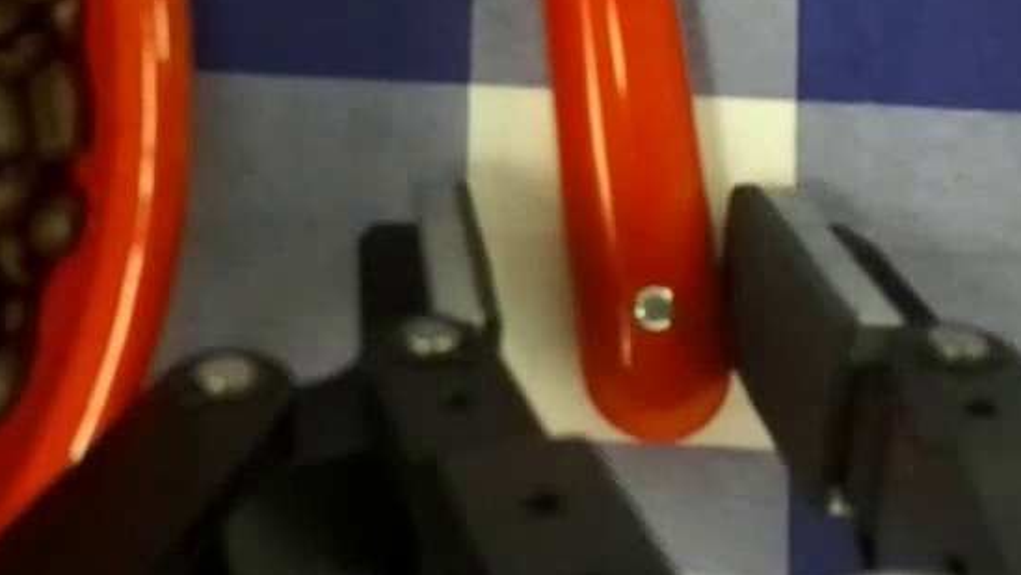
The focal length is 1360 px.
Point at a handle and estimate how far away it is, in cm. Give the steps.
Location: (616, 45)
Edge pixels: (553, 91), (686, 76)
Size in pixels = sqrt((686 - 553)^2 + (91 - 76)^2) = 134 px
True size ≈ 1.6 cm
Depth = focal length * true size / size in pixels = 1360 * 1.6 / 134 = 16.2 cm
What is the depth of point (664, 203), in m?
0.159
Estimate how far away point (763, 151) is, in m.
0.169
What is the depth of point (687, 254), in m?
0.160
